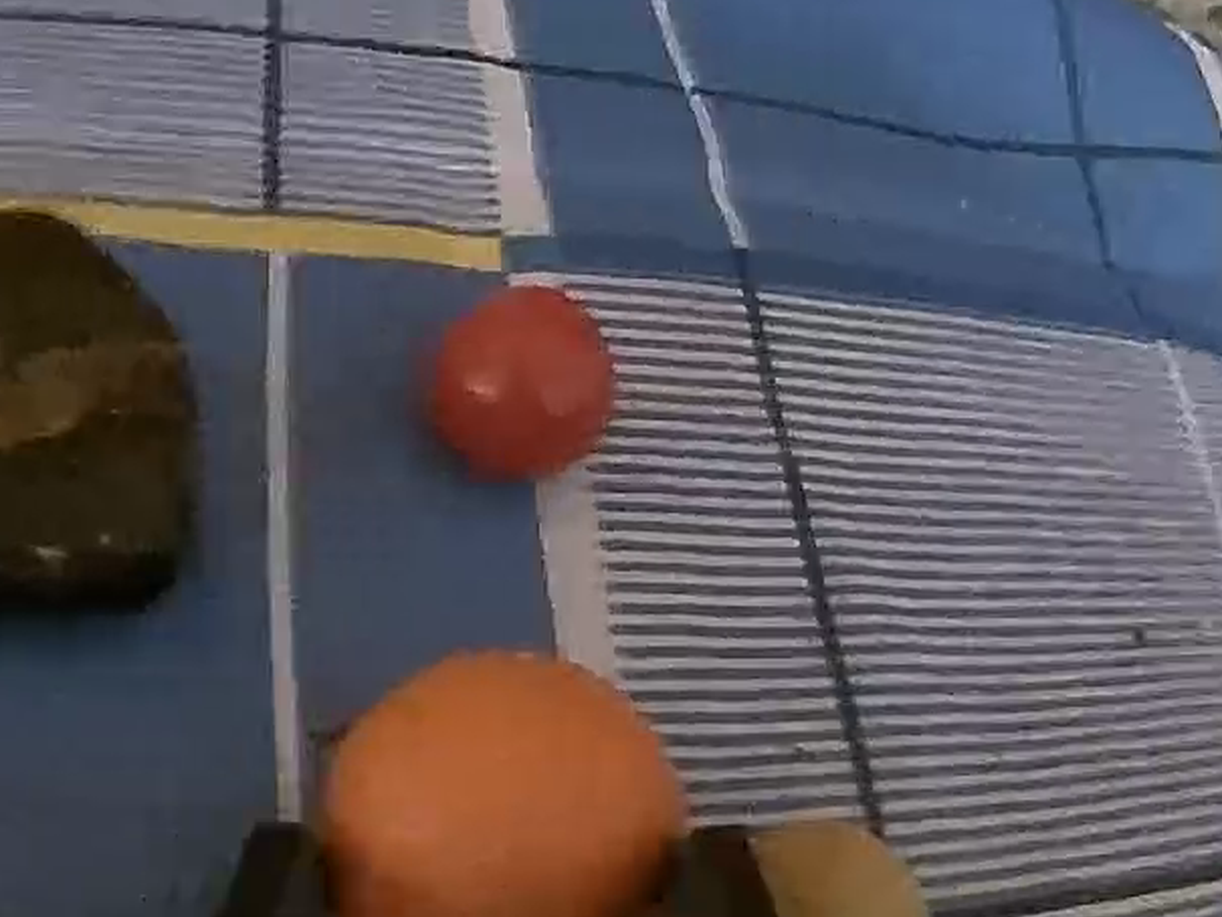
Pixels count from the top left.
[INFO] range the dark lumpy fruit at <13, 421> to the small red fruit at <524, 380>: 6.6 cm.
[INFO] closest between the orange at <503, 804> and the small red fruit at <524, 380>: The orange.
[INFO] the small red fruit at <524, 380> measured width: 2.7 cm.
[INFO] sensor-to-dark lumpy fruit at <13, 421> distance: 13.2 cm.
